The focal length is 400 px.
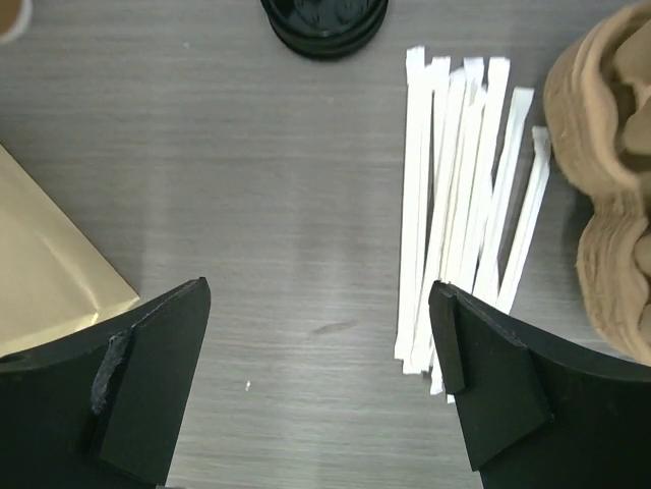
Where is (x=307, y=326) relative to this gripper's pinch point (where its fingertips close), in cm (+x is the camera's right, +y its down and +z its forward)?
(-1.3, 4.9, 17.5)

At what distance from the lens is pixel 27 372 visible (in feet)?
0.201

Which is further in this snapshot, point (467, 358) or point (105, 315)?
point (105, 315)

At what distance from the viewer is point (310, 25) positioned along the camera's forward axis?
28.2cm

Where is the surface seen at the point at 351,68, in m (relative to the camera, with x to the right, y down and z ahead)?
(0.019, -0.137, 0.311)

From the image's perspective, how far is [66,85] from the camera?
32.8cm

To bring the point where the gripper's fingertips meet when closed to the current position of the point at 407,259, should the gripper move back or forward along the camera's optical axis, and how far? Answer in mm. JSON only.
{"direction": "forward", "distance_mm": 162}

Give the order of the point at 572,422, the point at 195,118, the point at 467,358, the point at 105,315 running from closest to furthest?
1. the point at 572,422
2. the point at 467,358
3. the point at 105,315
4. the point at 195,118

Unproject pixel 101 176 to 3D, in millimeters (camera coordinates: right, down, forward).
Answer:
(-189, -56, 330)

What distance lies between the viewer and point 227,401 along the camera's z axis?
333mm

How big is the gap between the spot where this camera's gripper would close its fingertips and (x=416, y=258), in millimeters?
177

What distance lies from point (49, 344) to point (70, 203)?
0.988ft

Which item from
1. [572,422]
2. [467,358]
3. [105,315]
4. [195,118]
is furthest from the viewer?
[195,118]

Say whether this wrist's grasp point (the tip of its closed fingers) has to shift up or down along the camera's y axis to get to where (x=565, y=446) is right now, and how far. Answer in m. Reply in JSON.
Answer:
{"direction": "down", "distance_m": 0.017}

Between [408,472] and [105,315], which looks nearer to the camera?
[105,315]

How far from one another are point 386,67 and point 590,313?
229 millimetres

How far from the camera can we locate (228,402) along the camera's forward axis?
1.092 feet

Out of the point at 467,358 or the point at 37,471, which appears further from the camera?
the point at 467,358

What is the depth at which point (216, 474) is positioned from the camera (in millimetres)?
337

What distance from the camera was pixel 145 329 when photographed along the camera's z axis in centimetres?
9.9

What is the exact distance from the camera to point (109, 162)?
32.9 centimetres

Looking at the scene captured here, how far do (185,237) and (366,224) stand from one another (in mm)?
149

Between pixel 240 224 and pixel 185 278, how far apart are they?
0.065m

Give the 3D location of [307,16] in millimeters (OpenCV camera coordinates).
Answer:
(-14, -162, 282)

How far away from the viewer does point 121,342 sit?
88 mm

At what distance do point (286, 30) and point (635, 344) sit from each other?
303mm

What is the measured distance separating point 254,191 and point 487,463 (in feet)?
0.860
